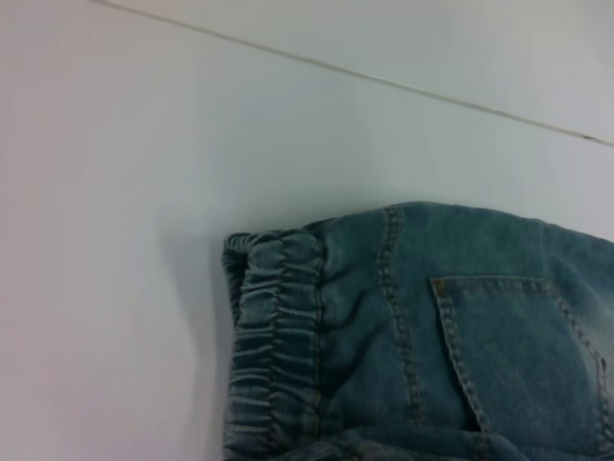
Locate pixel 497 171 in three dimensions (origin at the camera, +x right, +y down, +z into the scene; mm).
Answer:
(145, -45, 436)

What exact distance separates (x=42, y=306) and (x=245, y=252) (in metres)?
0.09

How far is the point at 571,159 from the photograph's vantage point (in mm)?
492

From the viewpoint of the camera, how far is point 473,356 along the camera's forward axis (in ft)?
1.12

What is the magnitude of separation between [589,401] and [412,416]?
0.478 ft

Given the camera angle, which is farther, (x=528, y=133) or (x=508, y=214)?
(x=528, y=133)

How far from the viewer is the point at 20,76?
27.7 centimetres

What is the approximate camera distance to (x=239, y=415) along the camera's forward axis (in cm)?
26.2

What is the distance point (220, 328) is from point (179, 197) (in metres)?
0.07

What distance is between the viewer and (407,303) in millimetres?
332

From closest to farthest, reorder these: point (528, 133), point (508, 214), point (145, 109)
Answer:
point (145, 109), point (508, 214), point (528, 133)

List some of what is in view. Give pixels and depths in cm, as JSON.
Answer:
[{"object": "pocket", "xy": [518, 356], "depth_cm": 36.0}, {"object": "waistband", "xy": [279, 336], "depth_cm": 28.1}]

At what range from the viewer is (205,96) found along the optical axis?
328 millimetres

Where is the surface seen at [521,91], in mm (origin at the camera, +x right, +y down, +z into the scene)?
(186, -119, 499)

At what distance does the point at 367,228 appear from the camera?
12.71 inches

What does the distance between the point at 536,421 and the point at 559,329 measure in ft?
0.23

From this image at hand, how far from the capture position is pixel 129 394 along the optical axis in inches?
10.13

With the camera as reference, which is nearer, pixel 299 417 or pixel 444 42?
pixel 299 417
